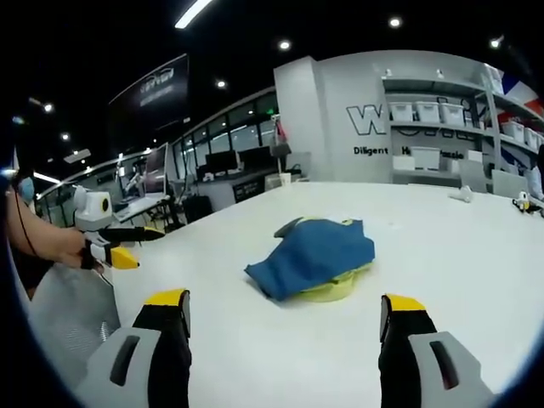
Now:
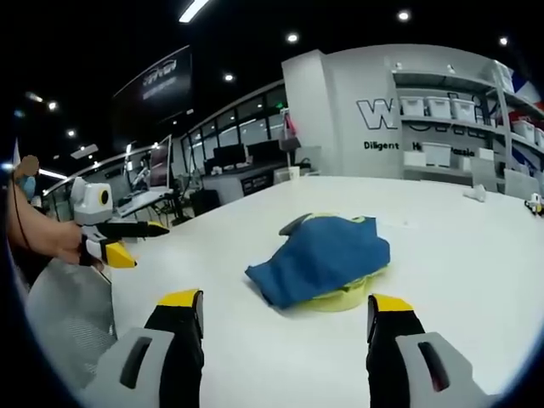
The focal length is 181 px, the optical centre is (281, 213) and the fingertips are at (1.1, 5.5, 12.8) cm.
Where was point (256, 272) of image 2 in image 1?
[254, 270]
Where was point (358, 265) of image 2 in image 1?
[346, 261]
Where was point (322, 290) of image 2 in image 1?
[314, 283]
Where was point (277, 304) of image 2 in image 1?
[274, 297]
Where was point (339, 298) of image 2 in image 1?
[329, 290]
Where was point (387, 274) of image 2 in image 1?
[372, 269]
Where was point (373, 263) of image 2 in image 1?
[359, 260]
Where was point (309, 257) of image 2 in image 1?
[302, 256]
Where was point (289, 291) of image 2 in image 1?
[285, 286]
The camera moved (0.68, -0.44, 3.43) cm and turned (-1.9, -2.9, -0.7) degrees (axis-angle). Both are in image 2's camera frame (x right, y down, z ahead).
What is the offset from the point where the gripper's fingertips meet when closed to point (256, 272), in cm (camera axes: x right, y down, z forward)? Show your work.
Same point in image 1: (254, 270)
Lens distortion: small
Without the rotation = (254, 270) rotated by (1.9, 2.9, 0.7) degrees = (263, 263)
Disparity in y = 263 - 272 = -9 px, too small to triangulate
Depth ≈ 27.4 cm
Right of the camera ≈ -4.1 cm
Down from the camera ≈ 9.5 cm
Offset = (right, down, depth) - fingertips = (-4.1, 9.5, 27.4) - (1.1, 5.5, 12.8) = (-5.2, 4.0, 14.6) cm
Between the fingers? no
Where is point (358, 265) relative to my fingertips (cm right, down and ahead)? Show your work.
Same point in image 1: (346, 261)
Lens distortion: small
Without the rotation = (346, 261) rotated by (1.9, 2.9, 0.7) degrees = (355, 256)
Disparity in y = 256 - 265 = -9 px, too small to triangulate
Depth ≈ 23.1 cm
Right of the camera ≈ 10.8 cm
Down from the camera ≈ 7.4 cm
Offset = (right, down, depth) - fingertips = (10.8, 7.4, 23.1) - (1.1, 5.5, 12.8) = (9.7, 1.9, 10.3) cm
Between the fingers? no
